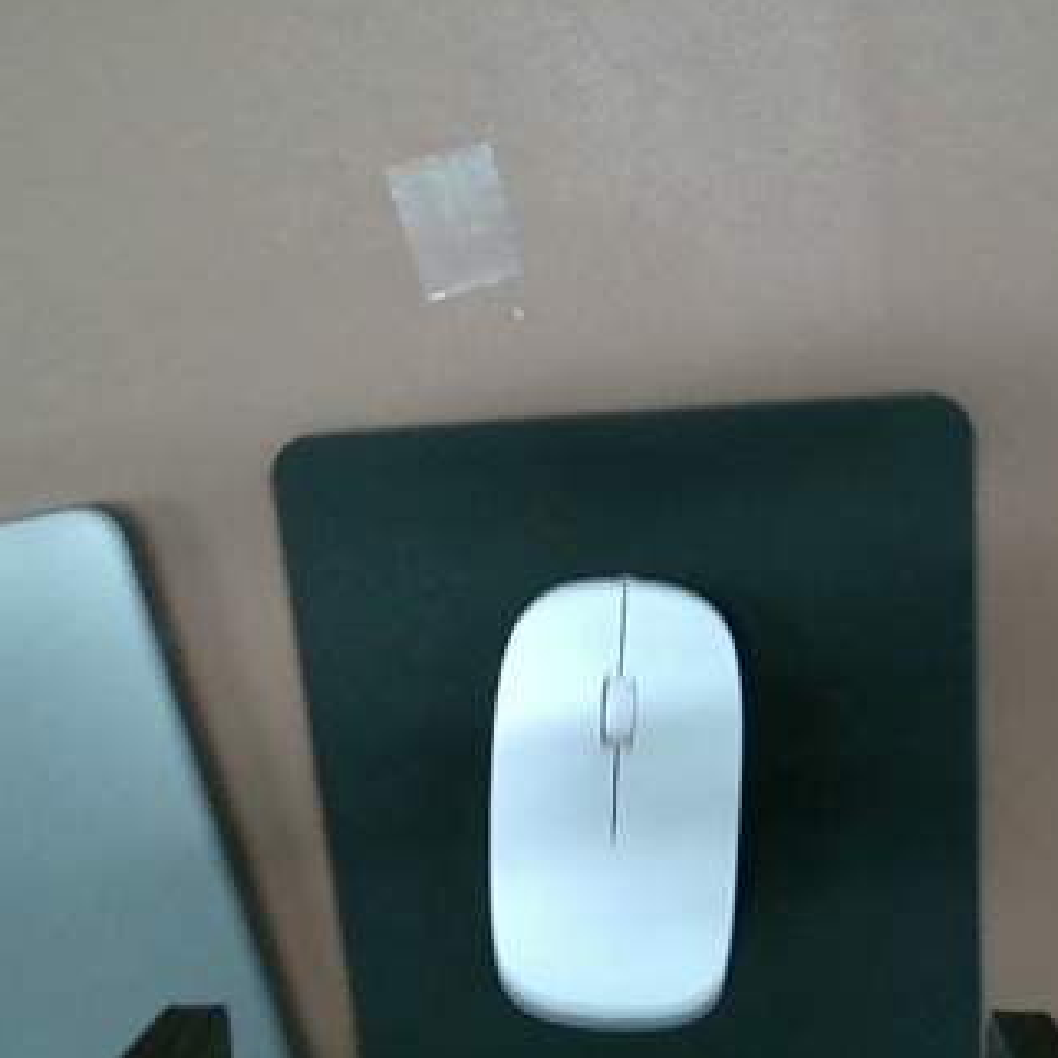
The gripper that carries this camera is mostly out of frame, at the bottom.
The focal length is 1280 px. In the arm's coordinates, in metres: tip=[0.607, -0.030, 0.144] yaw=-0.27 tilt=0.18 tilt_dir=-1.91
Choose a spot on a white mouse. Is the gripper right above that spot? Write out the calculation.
White mouse: at (621, 674)
Spot straight below the gripper: (654, 679)
Offset right in the picture ≈ -0.008 m
Offset up in the picture ≈ 0.001 m
Picture right, in the arm's axes = (cos(yaw), sin(yaw)) = (cos(-0.27), sin(-0.27)) = (0.964, -0.267)
Picture up, in the arm's axes = (-sin(yaw), cos(yaw)) = (0.267, 0.964)
Move = offset right × picture right + offset up × picture up = -0.008 × (0.964, -0.267) + 0.001 × (0.267, 0.964) = (-0.007, 0.003) m
New position = tip + move = (0.607, -0.030) + (-0.007, 0.003) = (0.600, -0.027) m
Length of the move = √((-0.007)² + 0.003²) = 0.008 m
Lined up (within 0.02 m)? 0.008 < 0.02, so yes
